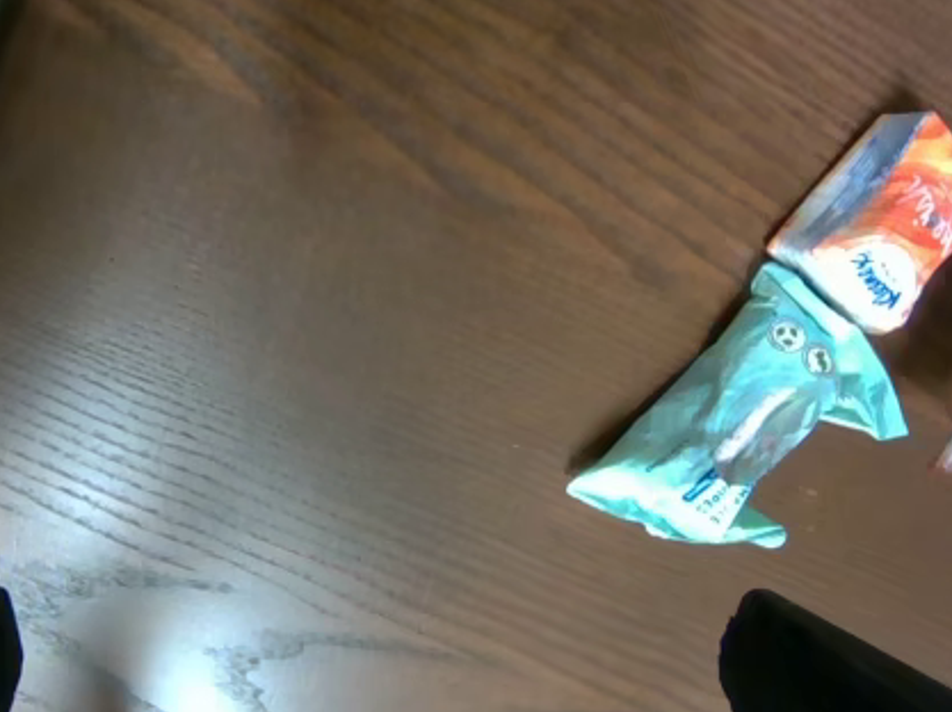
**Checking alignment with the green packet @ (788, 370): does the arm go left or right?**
Right

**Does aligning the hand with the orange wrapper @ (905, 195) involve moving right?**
Yes

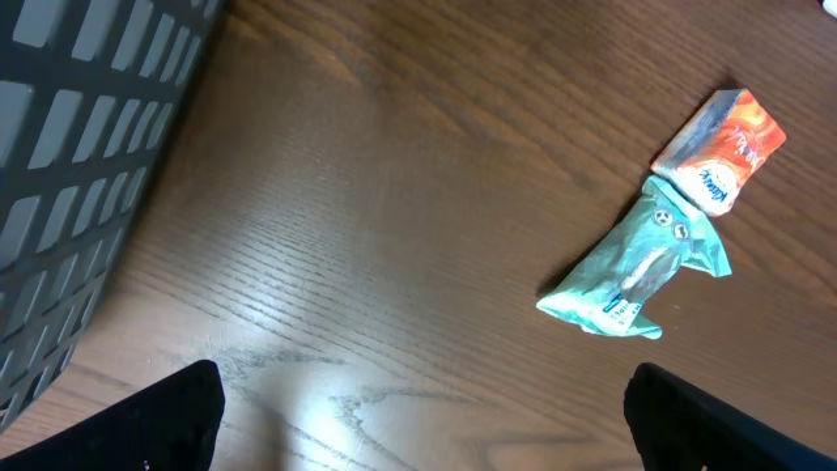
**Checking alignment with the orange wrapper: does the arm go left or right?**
Right

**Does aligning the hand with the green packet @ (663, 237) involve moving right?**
Yes

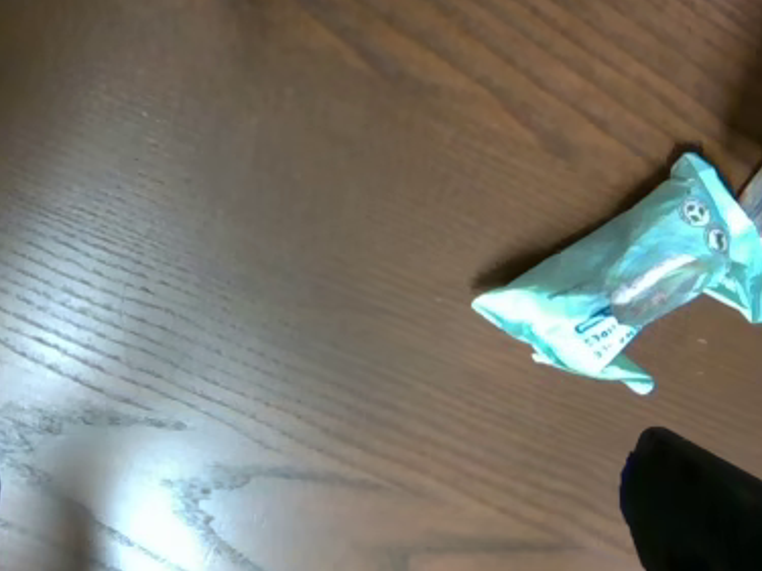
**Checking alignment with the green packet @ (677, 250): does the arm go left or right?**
Right

